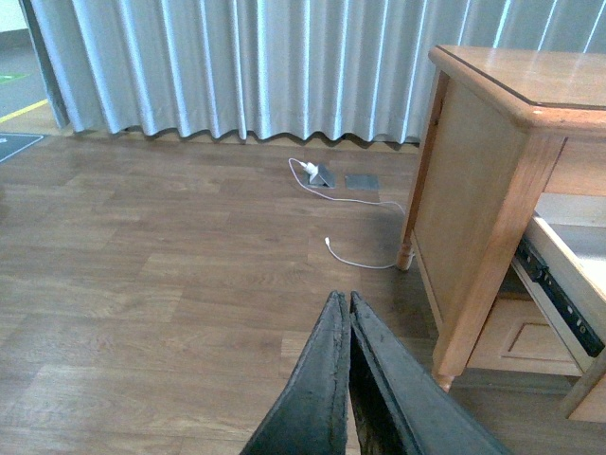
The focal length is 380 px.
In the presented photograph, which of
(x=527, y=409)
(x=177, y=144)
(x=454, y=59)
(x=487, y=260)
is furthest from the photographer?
(x=177, y=144)

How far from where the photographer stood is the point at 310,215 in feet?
3.939

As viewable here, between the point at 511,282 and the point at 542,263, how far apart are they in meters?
0.083

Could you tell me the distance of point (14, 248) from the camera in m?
1.015

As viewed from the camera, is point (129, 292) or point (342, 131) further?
point (342, 131)

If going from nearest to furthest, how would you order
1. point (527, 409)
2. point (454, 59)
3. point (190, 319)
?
point (454, 59)
point (527, 409)
point (190, 319)

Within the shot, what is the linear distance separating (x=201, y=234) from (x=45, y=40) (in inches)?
43.12

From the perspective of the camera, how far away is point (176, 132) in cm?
175.1

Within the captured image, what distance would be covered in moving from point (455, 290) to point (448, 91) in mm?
349

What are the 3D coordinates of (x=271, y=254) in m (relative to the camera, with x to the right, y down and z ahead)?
(-0.085, 0.059, 1.028)

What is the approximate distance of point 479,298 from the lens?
1.636 feet

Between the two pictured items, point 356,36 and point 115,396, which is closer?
point 115,396

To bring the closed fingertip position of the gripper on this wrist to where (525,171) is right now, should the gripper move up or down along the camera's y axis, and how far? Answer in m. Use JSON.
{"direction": "up", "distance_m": 0.086}

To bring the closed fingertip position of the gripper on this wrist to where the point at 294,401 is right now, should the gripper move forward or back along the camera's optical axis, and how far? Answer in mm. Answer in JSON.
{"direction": "back", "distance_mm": 37}

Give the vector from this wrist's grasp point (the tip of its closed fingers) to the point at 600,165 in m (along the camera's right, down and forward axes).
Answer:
(0.297, -0.090, 0.282)

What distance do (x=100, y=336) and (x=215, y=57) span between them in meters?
1.170

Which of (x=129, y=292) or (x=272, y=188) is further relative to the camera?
(x=272, y=188)

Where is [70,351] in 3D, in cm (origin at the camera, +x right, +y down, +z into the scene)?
(-46.2, 23.6, 74.5)

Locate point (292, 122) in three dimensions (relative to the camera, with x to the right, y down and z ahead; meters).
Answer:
(-0.047, -0.495, 1.699)

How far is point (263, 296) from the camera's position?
89.5 cm

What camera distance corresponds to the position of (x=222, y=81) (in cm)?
156.0

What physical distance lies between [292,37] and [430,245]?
3.722ft

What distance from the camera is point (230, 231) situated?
1.112m

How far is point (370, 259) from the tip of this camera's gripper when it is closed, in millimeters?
937

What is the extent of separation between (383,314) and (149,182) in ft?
3.163

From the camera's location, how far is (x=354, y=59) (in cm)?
154.1

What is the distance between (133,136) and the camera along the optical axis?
173.0cm
